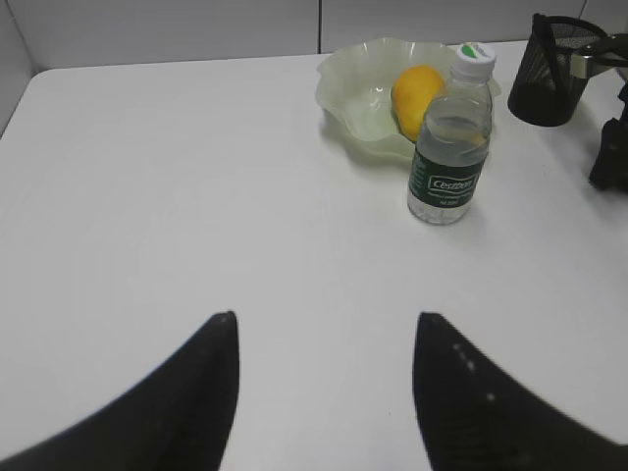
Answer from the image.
What would the camera-frame (x right, y down, z forward) coordinates of the bottle be, in centimeters, if you shifted the origin to the gripper's fingertips?
[11.5, -9.9, 29.0]

